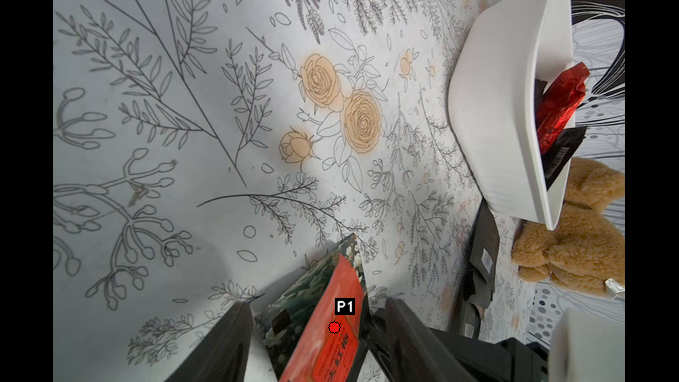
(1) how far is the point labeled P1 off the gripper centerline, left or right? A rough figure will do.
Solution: 0.01 metres right
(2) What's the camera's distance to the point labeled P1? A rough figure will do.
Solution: about 0.12 metres
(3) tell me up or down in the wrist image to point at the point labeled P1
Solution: down
